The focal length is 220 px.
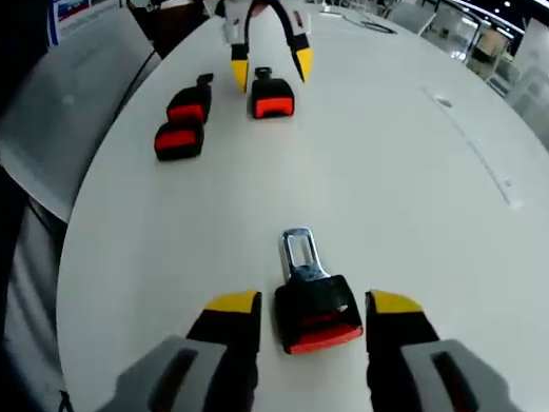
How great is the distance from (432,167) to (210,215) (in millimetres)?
252

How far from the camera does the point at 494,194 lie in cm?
19.3

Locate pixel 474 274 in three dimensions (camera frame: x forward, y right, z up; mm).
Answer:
(142, 189, -72)

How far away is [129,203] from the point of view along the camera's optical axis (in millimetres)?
191

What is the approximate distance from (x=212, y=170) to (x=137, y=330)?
0.533ft

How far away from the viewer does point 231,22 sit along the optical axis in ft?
0.631

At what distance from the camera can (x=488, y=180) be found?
206mm

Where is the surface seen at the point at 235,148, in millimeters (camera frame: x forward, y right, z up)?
(228, -42, 61)

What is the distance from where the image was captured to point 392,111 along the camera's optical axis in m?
0.277

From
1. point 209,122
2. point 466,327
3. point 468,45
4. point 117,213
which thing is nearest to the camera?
point 466,327

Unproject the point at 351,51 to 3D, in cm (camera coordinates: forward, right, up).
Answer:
(43.0, 17.9, 38.5)

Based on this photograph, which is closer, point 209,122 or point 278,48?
point 209,122

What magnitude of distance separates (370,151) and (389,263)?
13.0cm

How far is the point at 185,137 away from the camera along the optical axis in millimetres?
201

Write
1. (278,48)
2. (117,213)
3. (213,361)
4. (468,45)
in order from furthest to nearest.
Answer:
(468,45), (278,48), (117,213), (213,361)

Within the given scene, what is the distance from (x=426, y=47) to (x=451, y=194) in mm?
935

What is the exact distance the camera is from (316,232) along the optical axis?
17.6 centimetres

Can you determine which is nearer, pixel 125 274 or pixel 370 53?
pixel 125 274

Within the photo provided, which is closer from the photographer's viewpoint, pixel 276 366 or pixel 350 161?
pixel 276 366

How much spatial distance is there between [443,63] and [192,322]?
0.977 m

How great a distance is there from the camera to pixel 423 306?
136 millimetres

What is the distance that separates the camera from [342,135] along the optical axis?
241 millimetres

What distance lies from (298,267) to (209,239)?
0.243ft
